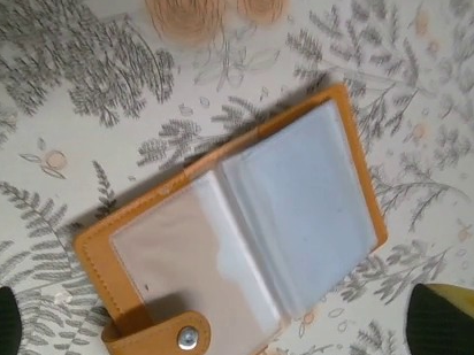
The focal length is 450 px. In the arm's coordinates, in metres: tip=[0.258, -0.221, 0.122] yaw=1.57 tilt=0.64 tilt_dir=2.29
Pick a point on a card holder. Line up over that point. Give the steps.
Card holder: pixel (227, 252)
Going straight down, the gripper lands at: (86, 215)
Gap right in the picture ~ 0.063 m
Gap up in the picture ~ -0.023 m
Picture right, in the arm's axes = (cos(yaw), sin(yaw)) = (cos(1.57), sin(1.57)) = (0.001, 1.000)
Picture up, in the arm's axes = (-sin(yaw), cos(yaw)) = (-1.000, 0.001)
Move = gap right * picture right + gap up * picture up = 0.063 * (0.001, 1.000) + (-0.023) * (-1.000, 0.001) = (0.023, 0.063) m
Target = tip + move = (0.258, -0.221) + (0.023, 0.063) = (0.281, -0.158) m
Length of the move = sqrt(0.023**2 + 0.063**2) = 0.067 m
Lined up to begin with (within 0.02 m)? 0.067 >= 0.02, so no
